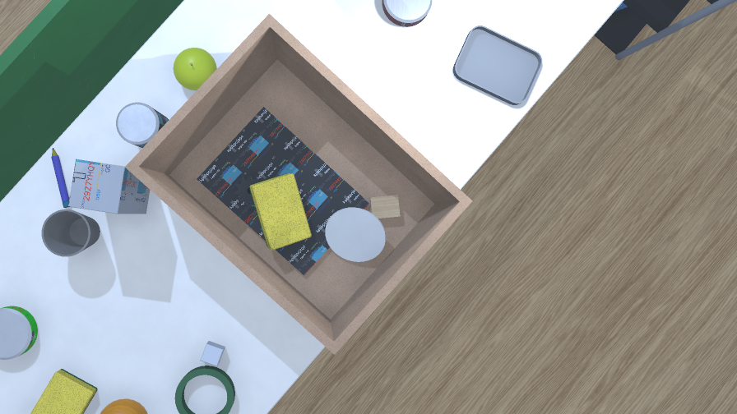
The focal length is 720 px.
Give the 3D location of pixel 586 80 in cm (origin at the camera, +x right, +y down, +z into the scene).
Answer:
(67.2, -39.1, 222.4)

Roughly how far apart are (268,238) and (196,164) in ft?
0.616

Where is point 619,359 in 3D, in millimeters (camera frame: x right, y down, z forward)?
(773, 469, 2222)

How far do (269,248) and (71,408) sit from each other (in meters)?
0.419

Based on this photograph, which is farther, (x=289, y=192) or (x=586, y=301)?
(x=586, y=301)

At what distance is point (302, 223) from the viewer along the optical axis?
120.7 cm

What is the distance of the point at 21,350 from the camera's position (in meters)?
1.185

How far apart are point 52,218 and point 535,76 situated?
0.843 meters

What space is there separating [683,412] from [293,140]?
166.4 centimetres

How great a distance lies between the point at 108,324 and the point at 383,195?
1.706 ft

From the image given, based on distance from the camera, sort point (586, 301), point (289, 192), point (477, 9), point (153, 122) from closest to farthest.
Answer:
point (153, 122) → point (289, 192) → point (477, 9) → point (586, 301)

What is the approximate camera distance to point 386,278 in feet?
3.561

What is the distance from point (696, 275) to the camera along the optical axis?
7.362 ft

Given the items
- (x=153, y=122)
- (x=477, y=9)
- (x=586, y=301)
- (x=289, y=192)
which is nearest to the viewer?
(x=153, y=122)

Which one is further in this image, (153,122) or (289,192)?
(289,192)

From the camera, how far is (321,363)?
2153 mm

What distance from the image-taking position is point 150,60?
48.81 inches

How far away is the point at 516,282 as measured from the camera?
2.200 meters

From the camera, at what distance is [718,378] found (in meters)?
2.246

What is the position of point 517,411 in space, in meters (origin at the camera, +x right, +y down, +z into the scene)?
(0.454, 0.621, 2.196)

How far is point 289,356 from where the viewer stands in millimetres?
1252

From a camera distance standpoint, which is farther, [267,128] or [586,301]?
[586,301]

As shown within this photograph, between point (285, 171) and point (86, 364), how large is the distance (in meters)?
0.471
